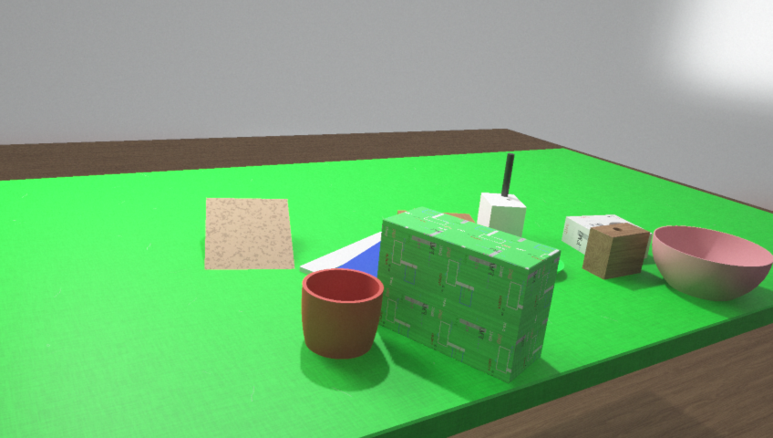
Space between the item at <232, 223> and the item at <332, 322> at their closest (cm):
14.2 cm
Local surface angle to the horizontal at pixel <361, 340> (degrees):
82°
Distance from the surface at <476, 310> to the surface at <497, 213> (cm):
33.6 cm
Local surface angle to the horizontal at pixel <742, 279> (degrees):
78°
